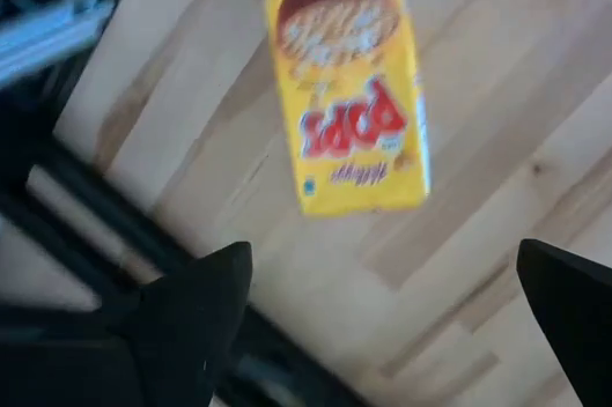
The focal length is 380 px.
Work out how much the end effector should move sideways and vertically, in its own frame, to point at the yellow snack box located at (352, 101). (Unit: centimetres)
The gripper should go 1.4 cm to the left and 3.3 cm up.
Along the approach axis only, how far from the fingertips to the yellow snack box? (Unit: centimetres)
11.2 cm more.
